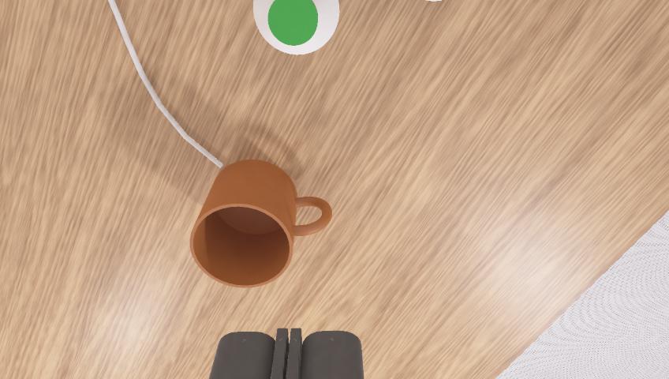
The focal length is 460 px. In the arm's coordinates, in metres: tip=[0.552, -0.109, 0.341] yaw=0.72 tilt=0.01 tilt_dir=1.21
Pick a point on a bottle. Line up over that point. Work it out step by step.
Bottle: pixel (297, 23)
Going straight down, the gripper lands at: (314, 45)
Gap right in the image ≈ -0.008 m
Gap up in the image ≈ 0.040 m
Image right, in the arm's axes = (cos(yaw), sin(yaw)) = (cos(0.72), sin(0.72)) = (0.752, 0.659)
Image up, in the arm's axes = (-sin(yaw), cos(yaw)) = (-0.659, 0.752)
Move = gap right · image right + gap up · image up = -0.008 · (0.752, 0.659) + 0.040 · (-0.659, 0.752) = (-0.032, 0.025) m
New position = tip + move = (0.552, -0.109) + (-0.032, 0.025) = (0.520, -0.084) m
Length of the move = √((-0.032)² + 0.025²) = 0.041 m
Already lined up (within 0.02 m)? 0.041 ≥ 0.02, so no
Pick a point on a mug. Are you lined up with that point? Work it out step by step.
Mug: pixel (248, 232)
Going straight down, the gripper lands at: (314, 45)
Gap right in the image ≈ -0.078 m
Gap up in the image ≈ -0.198 m
Image right, in the arm's axes = (cos(yaw), sin(yaw)) = (cos(0.72), sin(0.72)) = (0.752, 0.659)
Image up, in the arm's axes = (-sin(yaw), cos(yaw)) = (-0.659, 0.752)
Move = gap right · image right + gap up · image up = -0.078 · (0.752, 0.659) + (-0.198) · (-0.659, 0.752) = (0.072, -0.200) m
New position = tip + move = (0.552, -0.109) + (0.072, -0.200) = (0.624, -0.309) m
Length of the move = √(0.072² + (-0.200)²) = 0.213 m
Lined up (within 0.02 m)? 0.213 ≥ 0.02, so no
